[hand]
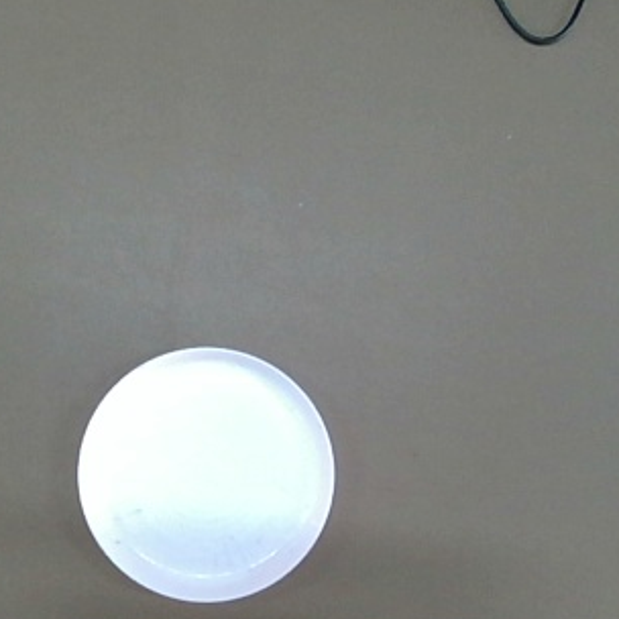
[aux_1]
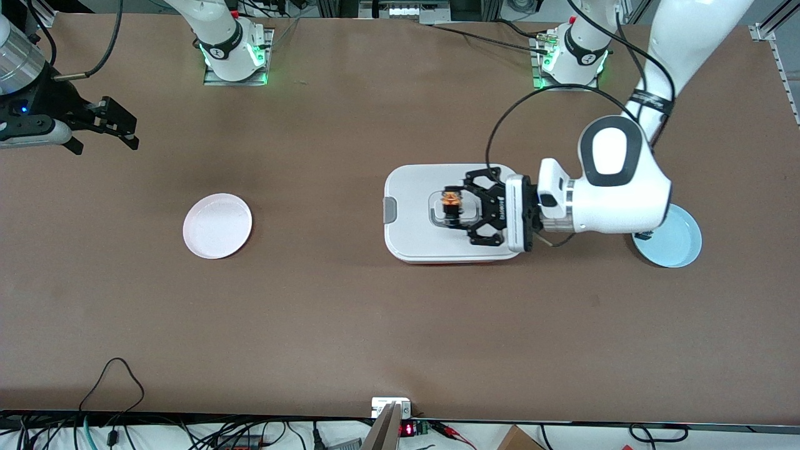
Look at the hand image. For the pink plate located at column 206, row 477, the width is 18.5 cm.
